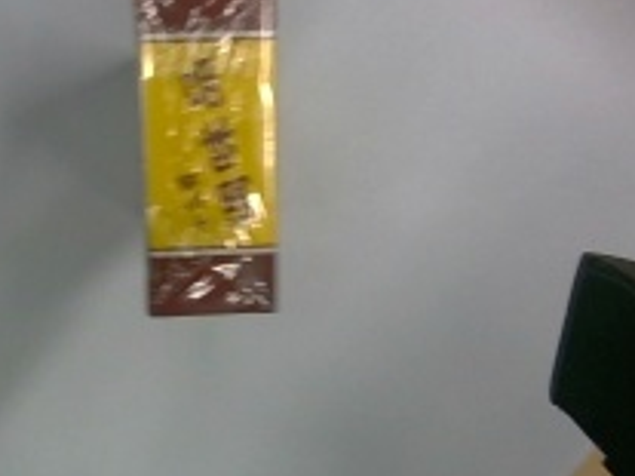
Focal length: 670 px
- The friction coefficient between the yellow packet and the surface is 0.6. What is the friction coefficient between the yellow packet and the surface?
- The friction coefficient is given as 0.6.
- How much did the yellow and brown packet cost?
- The photo doesn't show a price, so I can't tell what it cost.
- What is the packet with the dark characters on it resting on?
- It is resting on a plain pale grey surface.
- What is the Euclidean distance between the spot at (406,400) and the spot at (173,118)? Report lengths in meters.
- 0.18 metres
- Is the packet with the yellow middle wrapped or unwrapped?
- It is wrapped in shiny clear plastic.
